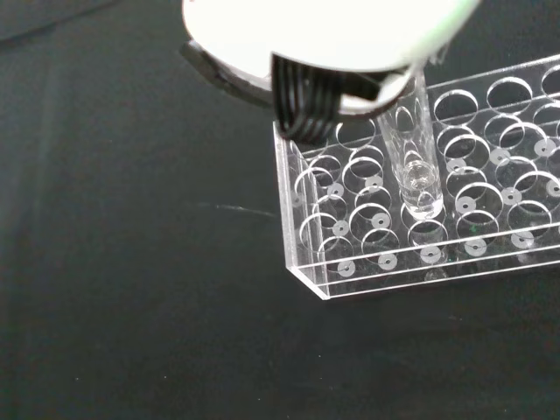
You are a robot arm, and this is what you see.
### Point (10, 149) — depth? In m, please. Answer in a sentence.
Its depth is about 0.432 m.

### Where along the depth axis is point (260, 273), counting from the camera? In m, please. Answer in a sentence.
It's roughly 0.330 m from the lens.

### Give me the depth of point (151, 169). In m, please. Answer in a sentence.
Point (151, 169) sits about 0.383 m away.

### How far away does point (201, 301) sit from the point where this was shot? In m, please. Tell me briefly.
Estimated at 0.335 m.

